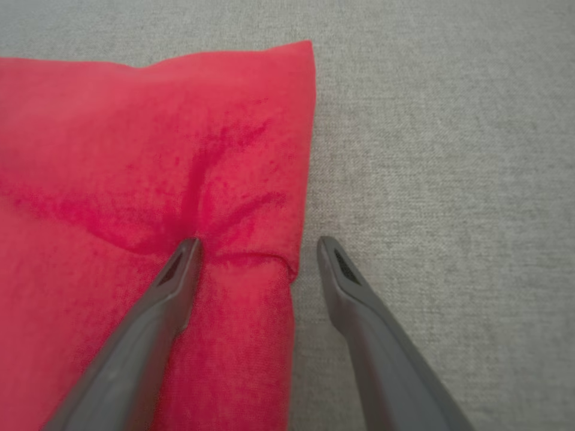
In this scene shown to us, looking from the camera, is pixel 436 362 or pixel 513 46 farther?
pixel 513 46

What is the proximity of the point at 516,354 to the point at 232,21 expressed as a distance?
0.20 meters

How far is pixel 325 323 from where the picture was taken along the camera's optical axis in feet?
0.30

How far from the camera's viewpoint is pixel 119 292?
9.2 cm

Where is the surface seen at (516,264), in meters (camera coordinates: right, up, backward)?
(0.073, -0.016, -0.095)

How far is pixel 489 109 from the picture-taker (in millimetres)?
123

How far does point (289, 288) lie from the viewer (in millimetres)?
94

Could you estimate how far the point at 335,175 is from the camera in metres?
0.11

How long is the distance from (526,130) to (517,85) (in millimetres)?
26

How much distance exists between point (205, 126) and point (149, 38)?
101 millimetres

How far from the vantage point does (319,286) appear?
0.313 ft

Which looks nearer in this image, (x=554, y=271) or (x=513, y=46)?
(x=554, y=271)

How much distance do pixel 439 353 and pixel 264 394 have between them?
53 millimetres

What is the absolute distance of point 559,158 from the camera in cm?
11.2

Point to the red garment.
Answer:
[64,179]

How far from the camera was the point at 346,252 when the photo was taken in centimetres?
9.9

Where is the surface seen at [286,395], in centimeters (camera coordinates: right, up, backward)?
(0.0, -5.2, -8.0)

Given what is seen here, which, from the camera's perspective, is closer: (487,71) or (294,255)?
(294,255)
